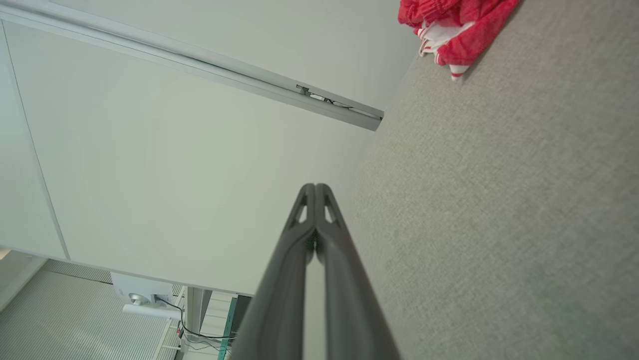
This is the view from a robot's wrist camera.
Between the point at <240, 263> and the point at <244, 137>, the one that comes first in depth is the point at <244, 137>.
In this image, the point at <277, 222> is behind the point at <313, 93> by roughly 26.1 cm.
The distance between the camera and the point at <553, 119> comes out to 14.2 cm.
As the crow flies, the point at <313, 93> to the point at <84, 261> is 122.4 cm.
